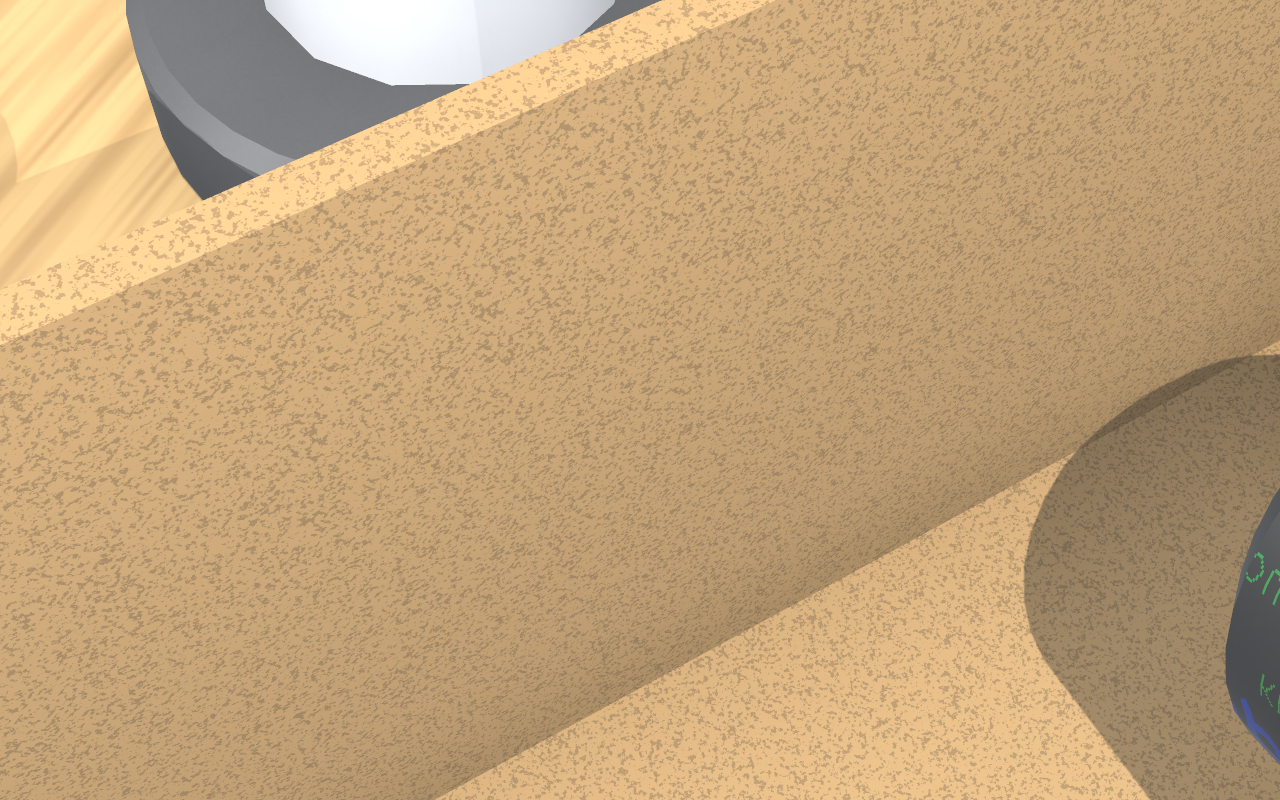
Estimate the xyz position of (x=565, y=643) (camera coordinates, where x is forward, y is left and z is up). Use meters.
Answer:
(0.339, 0.013, -0.042)

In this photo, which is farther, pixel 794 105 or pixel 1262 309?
pixel 1262 309

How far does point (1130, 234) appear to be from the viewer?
337 mm

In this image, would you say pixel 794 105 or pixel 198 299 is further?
pixel 794 105

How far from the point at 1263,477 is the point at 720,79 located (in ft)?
0.645

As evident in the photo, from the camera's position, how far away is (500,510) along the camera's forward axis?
0.963ft

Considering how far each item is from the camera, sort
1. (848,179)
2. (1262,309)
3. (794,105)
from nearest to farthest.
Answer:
(794,105) → (848,179) → (1262,309)

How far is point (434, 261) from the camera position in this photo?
9.45 inches

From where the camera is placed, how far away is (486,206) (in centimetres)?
23.7

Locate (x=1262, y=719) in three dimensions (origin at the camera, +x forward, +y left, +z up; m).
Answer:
(0.257, -0.080, -0.041)

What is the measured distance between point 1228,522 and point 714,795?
0.116m

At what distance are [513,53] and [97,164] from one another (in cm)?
10.5

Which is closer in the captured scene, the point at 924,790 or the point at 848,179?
the point at 848,179

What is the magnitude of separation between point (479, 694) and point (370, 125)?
130 mm

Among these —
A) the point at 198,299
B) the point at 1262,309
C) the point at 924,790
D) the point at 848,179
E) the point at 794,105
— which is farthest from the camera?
the point at 1262,309

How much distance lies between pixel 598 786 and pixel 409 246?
0.505ft

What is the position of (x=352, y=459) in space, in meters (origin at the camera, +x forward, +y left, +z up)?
(0.263, 0.038, -0.008)

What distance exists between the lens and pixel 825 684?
0.371 m

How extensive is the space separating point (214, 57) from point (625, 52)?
206mm

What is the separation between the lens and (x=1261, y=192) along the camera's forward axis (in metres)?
0.352

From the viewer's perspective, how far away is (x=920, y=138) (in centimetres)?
27.8

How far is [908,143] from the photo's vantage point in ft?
0.910

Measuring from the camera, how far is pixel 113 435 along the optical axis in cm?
23.2
